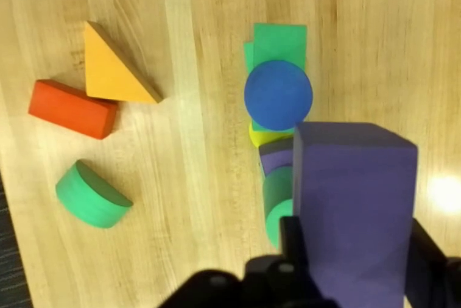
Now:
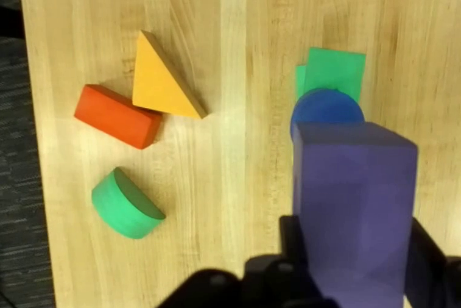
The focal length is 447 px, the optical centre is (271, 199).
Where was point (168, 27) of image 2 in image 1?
[113, 16]
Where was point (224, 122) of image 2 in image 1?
[180, 105]
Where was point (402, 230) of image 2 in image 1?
moved
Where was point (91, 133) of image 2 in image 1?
[47, 129]
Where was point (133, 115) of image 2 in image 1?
[89, 106]
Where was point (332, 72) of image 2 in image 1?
[278, 44]
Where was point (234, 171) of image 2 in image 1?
[195, 151]
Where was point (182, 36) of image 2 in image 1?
[128, 24]
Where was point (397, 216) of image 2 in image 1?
moved
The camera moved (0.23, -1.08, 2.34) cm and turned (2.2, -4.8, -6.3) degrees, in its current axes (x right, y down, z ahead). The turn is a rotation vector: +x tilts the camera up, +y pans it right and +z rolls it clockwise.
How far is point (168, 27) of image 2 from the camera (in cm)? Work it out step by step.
Same point in image 1: (113, 16)
Lens distortion: small
With the camera's turn undone = (113, 16) rotated by (-2.2, 4.8, 6.3) degrees = (175, 26)
Parallax in x = 175 - 168 = 7 px, too small to triangulate
Depth ≈ 46.8 cm
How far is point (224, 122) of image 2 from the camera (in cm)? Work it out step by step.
Same point in image 1: (180, 105)
Lens distortion: small
With the camera's turn undone = (180, 105) rotated by (-2.2, 4.8, 6.3) degrees = (229, 117)
Parallax in x = 229 - 224 = 5 px, too small to triangulate
Depth ≈ 49.2 cm
